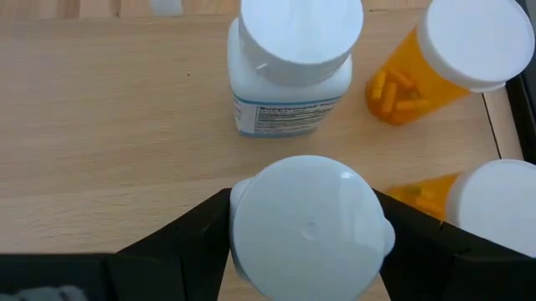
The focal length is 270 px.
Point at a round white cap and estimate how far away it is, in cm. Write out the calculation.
Pixel: (298, 33)
Edges: (242, 42), (355, 42)
Apparent span = 355 - 242 = 113 px
True span ≈ 3.4 cm
Depth = focal length × true span / apparent span = 270 × 3.4 / 113 = 8.1 cm
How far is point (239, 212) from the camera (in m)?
0.069
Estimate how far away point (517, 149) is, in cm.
16.5
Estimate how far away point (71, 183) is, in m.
0.143
